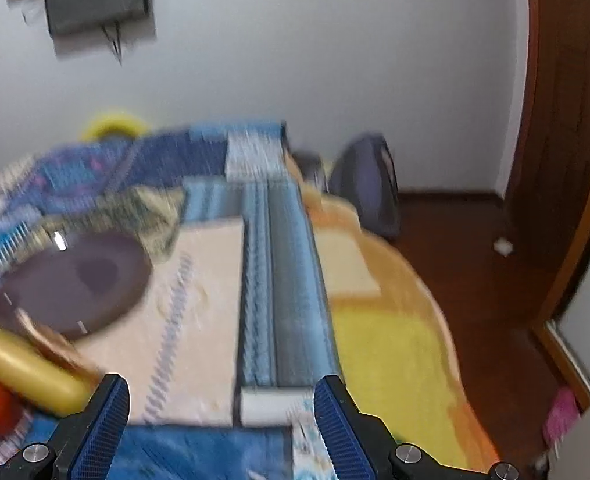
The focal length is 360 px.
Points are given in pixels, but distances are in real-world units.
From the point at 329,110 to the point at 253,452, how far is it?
150.9cm

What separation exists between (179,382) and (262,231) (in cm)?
23.4

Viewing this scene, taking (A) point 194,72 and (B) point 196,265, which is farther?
(A) point 194,72

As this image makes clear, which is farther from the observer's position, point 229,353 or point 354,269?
point 354,269

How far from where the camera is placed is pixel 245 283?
0.376m

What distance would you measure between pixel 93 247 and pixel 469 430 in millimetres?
483

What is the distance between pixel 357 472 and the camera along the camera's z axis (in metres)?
0.071

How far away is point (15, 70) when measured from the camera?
1030 millimetres

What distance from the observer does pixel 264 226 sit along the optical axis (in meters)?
0.465

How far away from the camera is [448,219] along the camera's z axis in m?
1.826

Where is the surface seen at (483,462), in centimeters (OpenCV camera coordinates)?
(19.7, 19.7, 26.5)

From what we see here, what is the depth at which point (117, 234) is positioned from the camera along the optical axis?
416mm

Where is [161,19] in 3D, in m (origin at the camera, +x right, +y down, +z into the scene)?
(-0.454, -0.882, 1.145)

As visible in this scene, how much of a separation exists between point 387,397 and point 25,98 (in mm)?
1610

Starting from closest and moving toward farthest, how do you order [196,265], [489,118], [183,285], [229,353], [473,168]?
[229,353], [183,285], [196,265], [489,118], [473,168]

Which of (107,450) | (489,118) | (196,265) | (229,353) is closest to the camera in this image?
(107,450)

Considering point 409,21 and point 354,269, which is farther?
point 409,21

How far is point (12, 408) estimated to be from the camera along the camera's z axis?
0.630 ft

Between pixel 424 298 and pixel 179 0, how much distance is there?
1347mm

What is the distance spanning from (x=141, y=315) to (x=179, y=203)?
0.241 meters

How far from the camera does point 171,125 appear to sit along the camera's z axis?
1.386m

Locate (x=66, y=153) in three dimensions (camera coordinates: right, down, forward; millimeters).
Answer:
(-476, -205, 649)

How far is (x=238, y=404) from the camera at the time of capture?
24.8 cm
